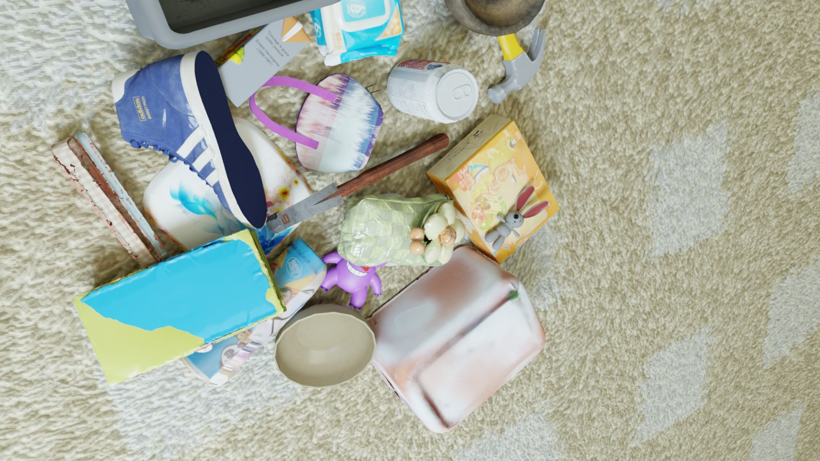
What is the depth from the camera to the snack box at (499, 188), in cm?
95.1
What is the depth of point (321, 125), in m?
0.756
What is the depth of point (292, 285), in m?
0.788
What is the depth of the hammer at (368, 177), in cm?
82.3
